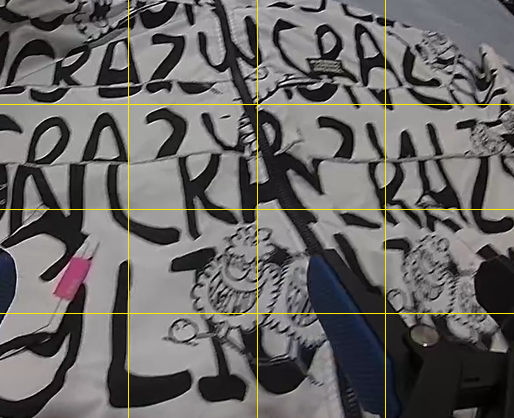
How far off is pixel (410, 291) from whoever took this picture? 31.5 cm
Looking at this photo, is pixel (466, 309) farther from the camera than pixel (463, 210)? No
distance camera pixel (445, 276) 33.1 cm
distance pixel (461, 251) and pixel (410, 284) 7.6 cm
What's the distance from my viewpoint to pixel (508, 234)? 37.6 cm
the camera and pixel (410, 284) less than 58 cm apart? Yes
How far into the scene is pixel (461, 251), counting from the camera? 35.1 cm
